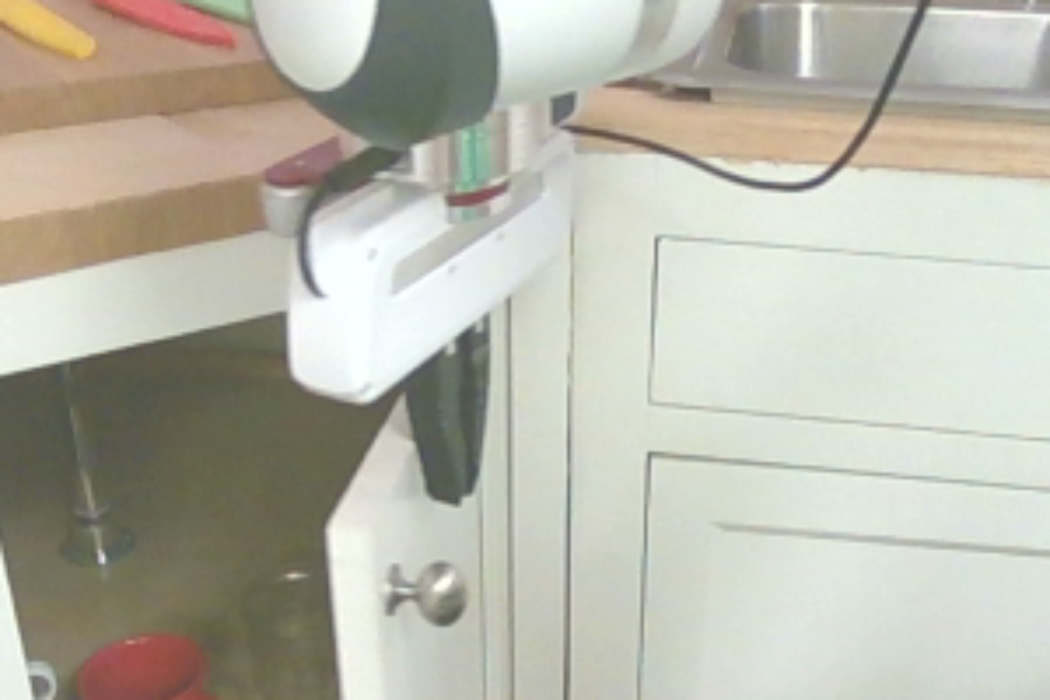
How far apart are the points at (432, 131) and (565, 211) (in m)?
0.255
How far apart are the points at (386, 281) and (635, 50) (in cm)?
14.5
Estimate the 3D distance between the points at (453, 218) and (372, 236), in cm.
6.5
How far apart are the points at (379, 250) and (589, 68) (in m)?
0.124
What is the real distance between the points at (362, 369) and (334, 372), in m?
0.011
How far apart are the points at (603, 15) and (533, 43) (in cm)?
3.3
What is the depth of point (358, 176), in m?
0.543
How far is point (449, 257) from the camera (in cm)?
59.5
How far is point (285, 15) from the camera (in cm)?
42.2
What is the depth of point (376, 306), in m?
0.551
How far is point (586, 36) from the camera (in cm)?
45.2
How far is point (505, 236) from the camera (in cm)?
63.7
